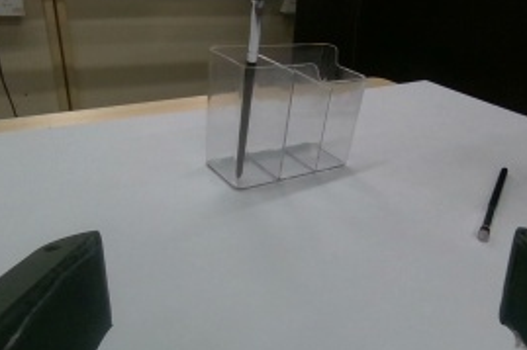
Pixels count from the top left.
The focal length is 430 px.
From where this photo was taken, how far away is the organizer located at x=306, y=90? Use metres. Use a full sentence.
The camera sees the organizer located at x=306, y=90 at a depth of 0.333m.
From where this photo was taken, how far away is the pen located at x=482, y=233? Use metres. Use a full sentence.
The camera sees the pen located at x=482, y=233 at a depth of 0.326m.
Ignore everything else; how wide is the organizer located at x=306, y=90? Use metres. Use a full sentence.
Measured across, the organizer located at x=306, y=90 comes to 0.134m.
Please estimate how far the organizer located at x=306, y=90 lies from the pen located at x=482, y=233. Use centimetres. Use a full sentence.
The estimated distance from the pen located at x=482, y=233 to the organizer located at x=306, y=90 is 17.6cm.
